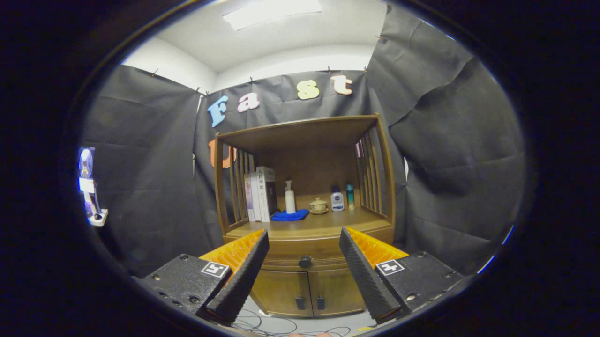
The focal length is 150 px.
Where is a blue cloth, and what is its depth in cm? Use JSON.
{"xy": [280, 216], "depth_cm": 61.9}
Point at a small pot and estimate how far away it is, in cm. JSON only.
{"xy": [319, 204], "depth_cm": 66.2}
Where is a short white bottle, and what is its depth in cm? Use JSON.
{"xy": [336, 195], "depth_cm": 69.9}
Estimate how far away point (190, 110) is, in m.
1.101
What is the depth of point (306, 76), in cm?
124.0
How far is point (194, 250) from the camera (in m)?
0.872
